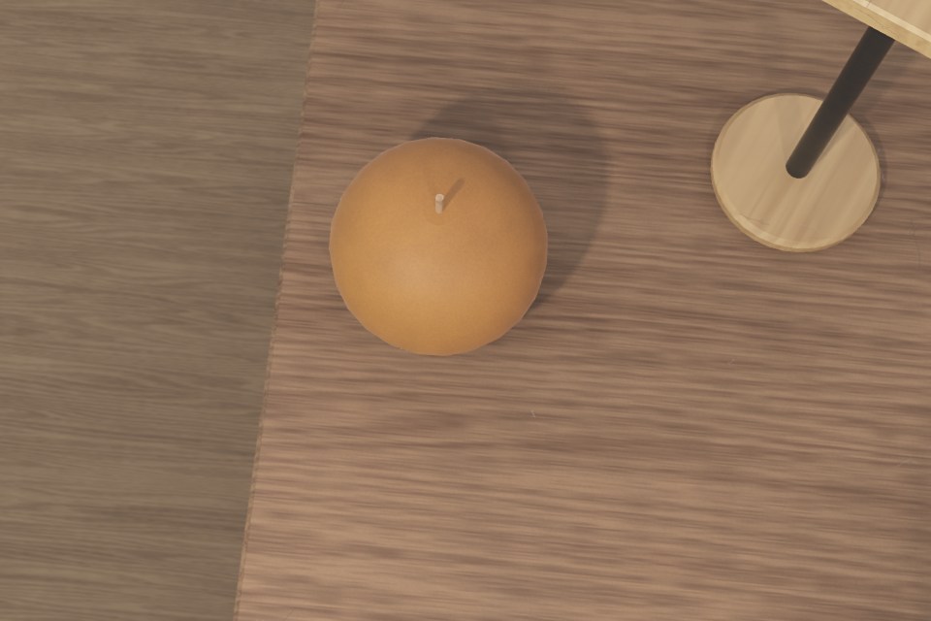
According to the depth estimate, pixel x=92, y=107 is 1234 mm from the camera.
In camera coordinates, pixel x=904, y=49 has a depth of 538 mm.
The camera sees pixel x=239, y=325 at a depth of 1177 mm.
